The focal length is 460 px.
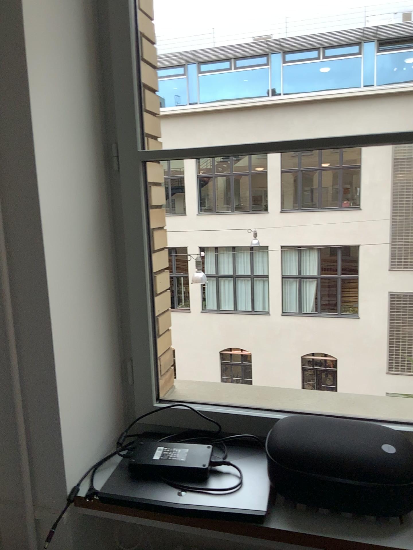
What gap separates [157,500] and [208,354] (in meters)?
1.45

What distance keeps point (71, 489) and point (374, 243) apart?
6.21 feet

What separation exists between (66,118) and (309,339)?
195 centimetres

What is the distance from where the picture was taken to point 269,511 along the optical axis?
1.06 meters

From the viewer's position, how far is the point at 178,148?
1.15 meters

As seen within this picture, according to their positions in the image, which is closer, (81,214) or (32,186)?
(32,186)

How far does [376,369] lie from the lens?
2496 mm

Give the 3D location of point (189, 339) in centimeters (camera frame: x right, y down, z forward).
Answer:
(-10, 42, 269)

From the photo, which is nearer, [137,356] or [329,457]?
[329,457]

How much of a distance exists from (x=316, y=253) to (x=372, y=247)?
332 mm

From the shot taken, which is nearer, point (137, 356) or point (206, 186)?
point (137, 356)

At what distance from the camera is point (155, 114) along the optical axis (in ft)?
4.79

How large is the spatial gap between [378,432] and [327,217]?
1.52 meters

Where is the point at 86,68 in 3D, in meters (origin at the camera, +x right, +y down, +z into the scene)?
(-0.30, -0.50, 1.14)

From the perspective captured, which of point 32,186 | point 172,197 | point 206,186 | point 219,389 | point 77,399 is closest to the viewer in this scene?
point 32,186

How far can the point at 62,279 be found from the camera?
1.05 metres

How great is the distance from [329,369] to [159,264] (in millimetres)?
923

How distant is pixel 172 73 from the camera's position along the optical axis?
3.75m

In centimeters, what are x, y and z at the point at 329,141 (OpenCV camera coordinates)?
(29, -30, 109)

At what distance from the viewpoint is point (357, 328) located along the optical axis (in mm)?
2512

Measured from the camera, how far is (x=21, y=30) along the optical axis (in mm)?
922

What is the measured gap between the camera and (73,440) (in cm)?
110

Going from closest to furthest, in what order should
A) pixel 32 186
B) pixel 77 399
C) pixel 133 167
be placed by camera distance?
pixel 32 186 < pixel 77 399 < pixel 133 167
